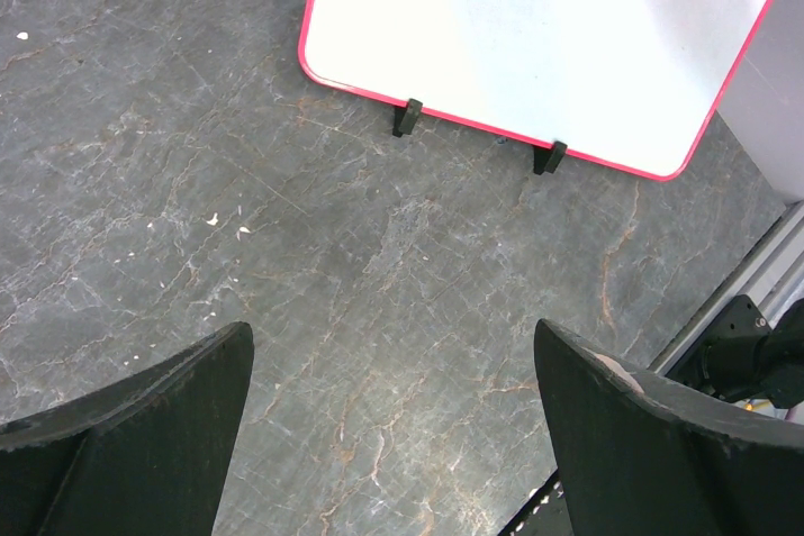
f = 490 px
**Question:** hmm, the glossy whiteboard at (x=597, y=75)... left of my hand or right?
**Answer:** Right.

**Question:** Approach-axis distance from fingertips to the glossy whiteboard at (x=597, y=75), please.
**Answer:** About 358 mm.

